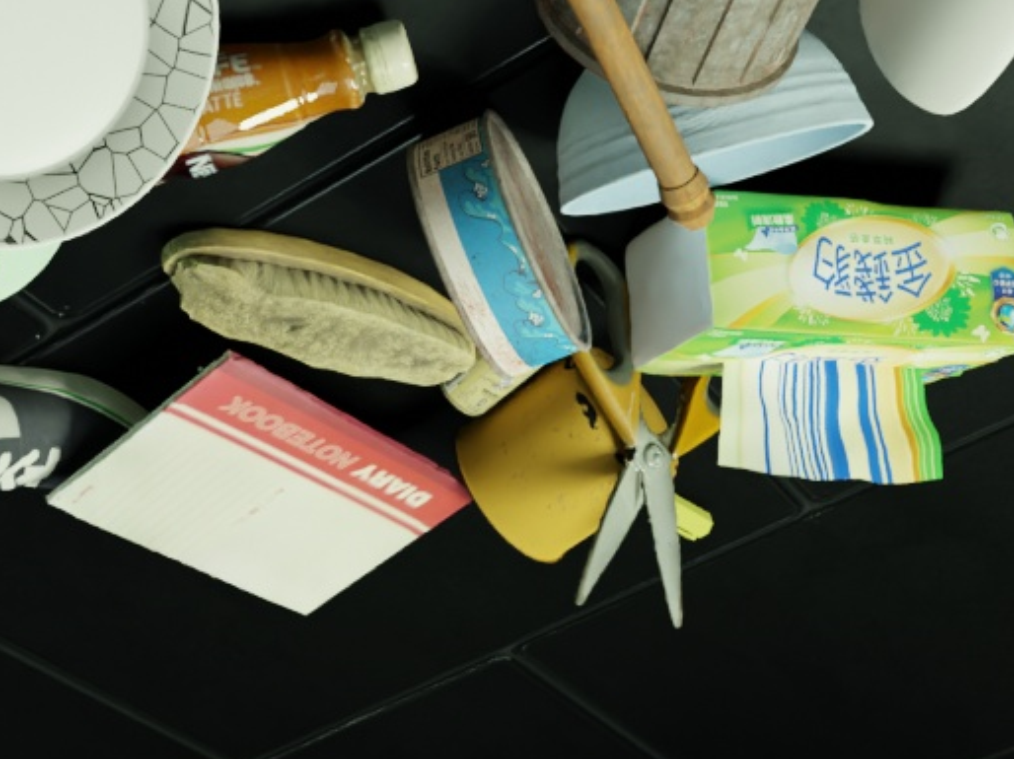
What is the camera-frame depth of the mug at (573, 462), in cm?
108.5
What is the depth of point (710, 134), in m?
0.830
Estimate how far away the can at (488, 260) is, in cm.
90.5
